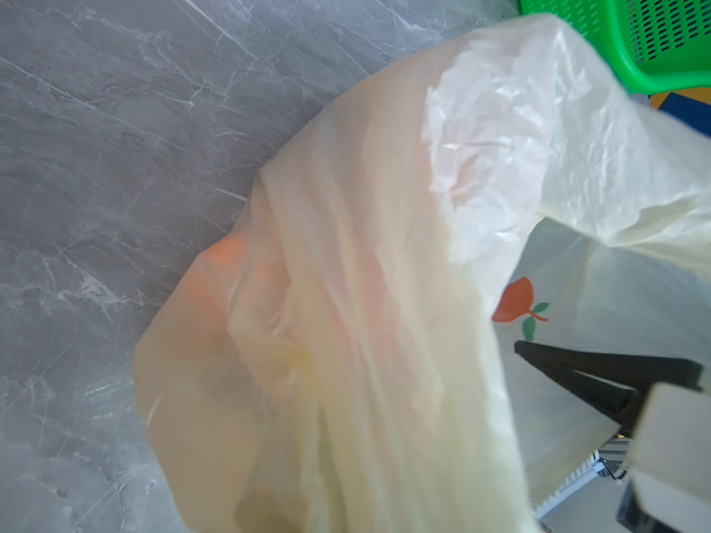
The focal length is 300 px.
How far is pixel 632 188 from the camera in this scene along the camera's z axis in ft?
0.421

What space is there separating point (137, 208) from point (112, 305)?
0.070m

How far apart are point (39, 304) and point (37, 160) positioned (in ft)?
0.308

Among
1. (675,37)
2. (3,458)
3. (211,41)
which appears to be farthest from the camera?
(675,37)

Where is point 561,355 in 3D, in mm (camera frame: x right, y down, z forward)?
(116, 48, 188)

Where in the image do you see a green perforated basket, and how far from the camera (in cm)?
(665, 45), 45.7 cm

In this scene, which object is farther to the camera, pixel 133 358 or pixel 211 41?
pixel 211 41

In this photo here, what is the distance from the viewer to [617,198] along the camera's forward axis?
12.8 centimetres

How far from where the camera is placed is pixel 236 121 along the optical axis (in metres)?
0.242

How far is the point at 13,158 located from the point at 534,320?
1.257 feet

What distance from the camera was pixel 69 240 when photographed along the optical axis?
18.9 cm

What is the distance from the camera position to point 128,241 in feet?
0.673

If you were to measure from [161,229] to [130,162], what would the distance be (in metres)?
0.052

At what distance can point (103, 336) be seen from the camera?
0.648 feet

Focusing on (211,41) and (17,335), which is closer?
(17,335)

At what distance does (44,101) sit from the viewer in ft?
0.602

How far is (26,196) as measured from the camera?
178 mm

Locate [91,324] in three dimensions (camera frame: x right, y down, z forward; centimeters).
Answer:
(-19.0, 3.9, 19.4)
